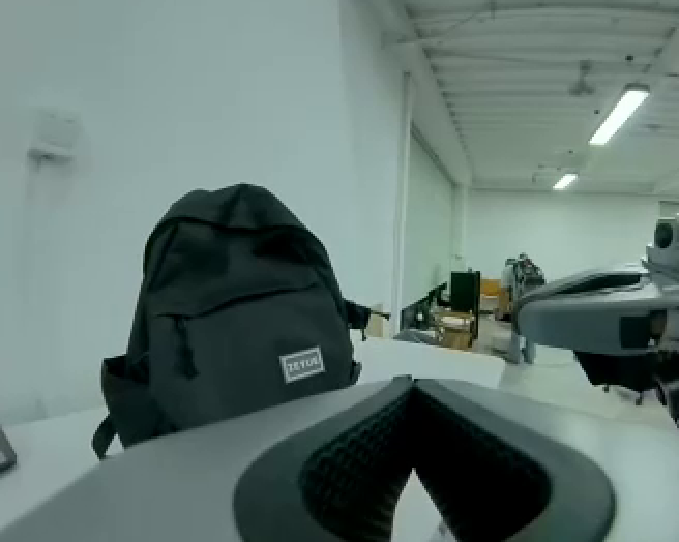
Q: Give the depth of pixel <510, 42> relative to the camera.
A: It's roughly 165.3 centimetres from the lens.
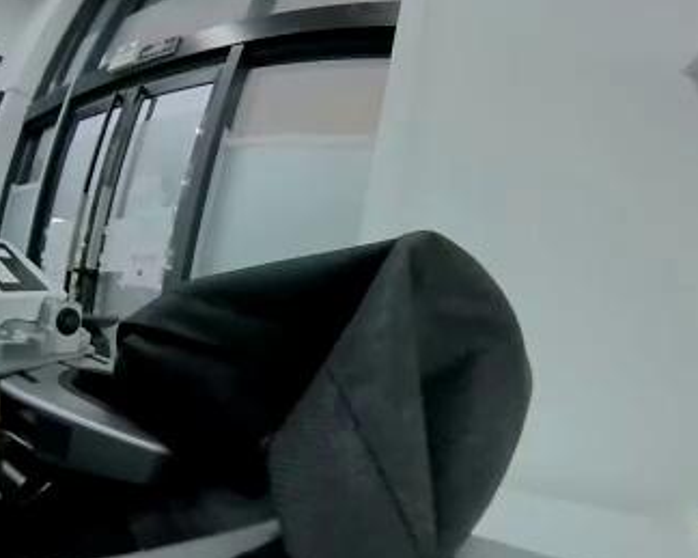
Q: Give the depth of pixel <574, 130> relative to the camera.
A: It's roughly 93.6 centimetres from the lens.
